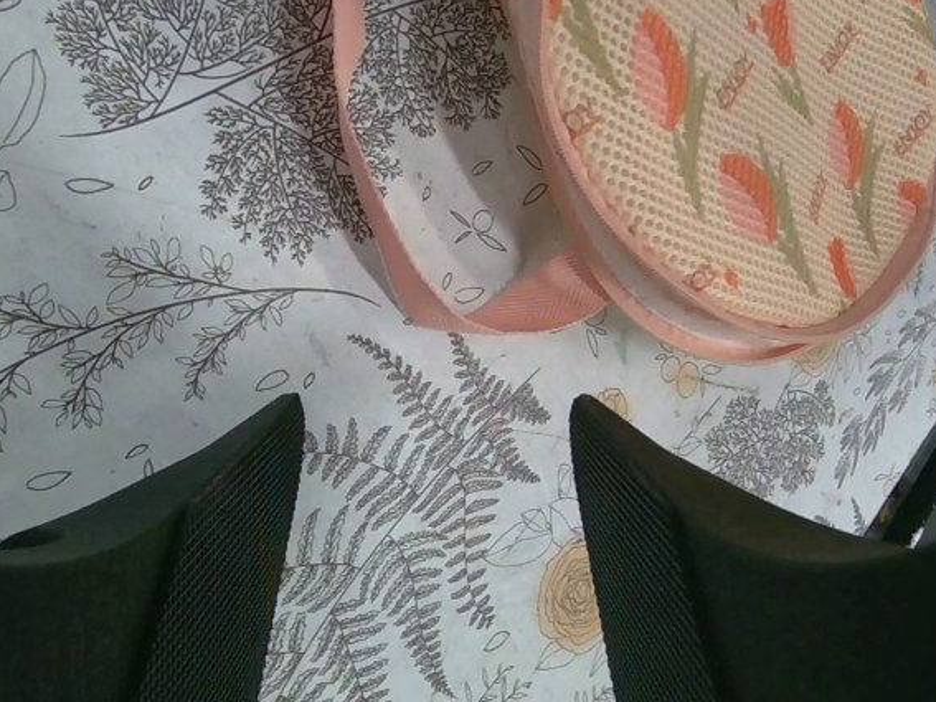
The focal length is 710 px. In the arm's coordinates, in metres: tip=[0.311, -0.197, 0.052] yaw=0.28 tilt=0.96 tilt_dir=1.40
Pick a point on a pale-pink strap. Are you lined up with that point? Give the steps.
Pale-pink strap: pixel (555, 296)
Where the gripper would land if lowered straight down: (358, 380)
Gap right in the picture: about 0.057 m
Gap up in the picture: about 0.021 m
Picture right, in the arm's axes = (cos(yaw), sin(yaw)) = (cos(0.28), sin(0.28)) = (0.961, 0.276)
Picture up, in the arm's axes = (-sin(yaw), cos(yaw)) = (-0.276, 0.961)
Move = gap right * picture right + gap up * picture up = 0.057 * (0.961, 0.276) + 0.021 * (-0.276, 0.961) = (0.049, 0.036) m
New position = tip + move = (0.311, -0.197) + (0.049, 0.036) = (0.360, -0.161) m
Length of the move = sqrt(0.049^2 + 0.036^2) = 0.061 m
Lined up (within 0.02 m)? 0.061 >= 0.02, so no
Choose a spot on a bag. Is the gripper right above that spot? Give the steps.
Bag: pixel (730, 61)
Where the gripper would land if lowered straight down: (358, 380)
Gap right in the picture: about 0.101 m
Gap up in the picture: about 0.090 m
Picture right, in the arm's axes = (cos(yaw), sin(yaw)) = (cos(0.28), sin(0.28)) = (0.961, 0.276)
Picture up, in the arm's axes = (-sin(yaw), cos(yaw)) = (-0.276, 0.961)
Move = gap right * picture right + gap up * picture up = 0.101 * (0.961, 0.276) + 0.090 * (-0.276, 0.961) = (0.072, 0.114) m
New position = tip + move = (0.311, -0.197) + (0.072, 0.114) = (0.383, -0.083) m
Length of the move = sqrt(0.072^2 + 0.114^2) = 0.135 m
Lined up (within 0.02 m)? 0.135 >= 0.02, so no
